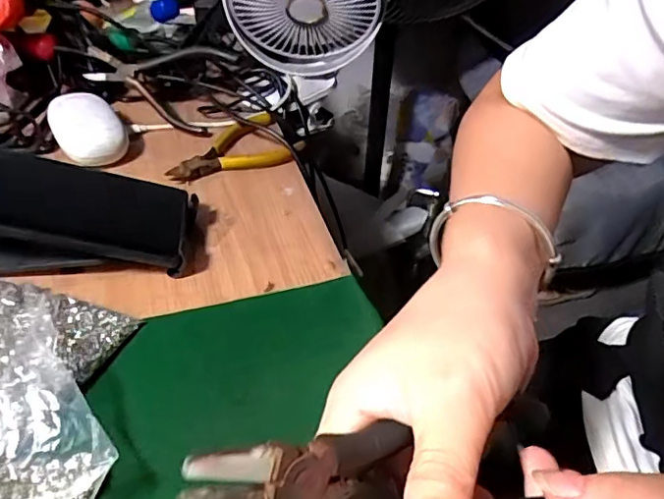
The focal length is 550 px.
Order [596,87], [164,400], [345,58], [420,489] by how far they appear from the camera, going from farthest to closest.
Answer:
[345,58], [164,400], [596,87], [420,489]

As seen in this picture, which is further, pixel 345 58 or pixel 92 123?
pixel 345 58

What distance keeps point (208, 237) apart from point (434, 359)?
26.6 cm

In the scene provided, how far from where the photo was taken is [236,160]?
1.515 ft

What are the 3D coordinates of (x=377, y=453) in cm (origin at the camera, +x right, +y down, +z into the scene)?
(1.5, 6.6, 17.6)

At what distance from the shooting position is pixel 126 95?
0.54 m

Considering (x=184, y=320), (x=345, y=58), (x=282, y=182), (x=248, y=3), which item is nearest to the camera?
(x=184, y=320)

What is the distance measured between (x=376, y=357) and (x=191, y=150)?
1.193 feet

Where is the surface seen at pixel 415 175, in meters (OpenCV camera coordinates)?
(0.217, -0.194, 1.428)

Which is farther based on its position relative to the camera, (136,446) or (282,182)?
(282,182)

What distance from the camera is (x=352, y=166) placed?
1.55m

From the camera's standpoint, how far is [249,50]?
572mm

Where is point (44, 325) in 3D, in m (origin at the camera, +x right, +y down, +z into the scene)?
(-0.163, 0.043, 0.310)

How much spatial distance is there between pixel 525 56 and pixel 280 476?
274 mm

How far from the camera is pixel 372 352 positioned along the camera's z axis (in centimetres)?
19.7

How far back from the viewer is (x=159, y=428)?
0.959 ft

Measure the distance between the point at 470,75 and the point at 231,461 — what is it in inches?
45.16

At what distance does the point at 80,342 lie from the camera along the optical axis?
1.020ft

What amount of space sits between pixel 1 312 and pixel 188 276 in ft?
0.37

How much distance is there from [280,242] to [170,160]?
0.504ft

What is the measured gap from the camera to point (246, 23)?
551 millimetres

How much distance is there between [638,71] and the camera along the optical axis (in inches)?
10.16

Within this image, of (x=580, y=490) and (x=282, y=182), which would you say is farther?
(x=282, y=182)
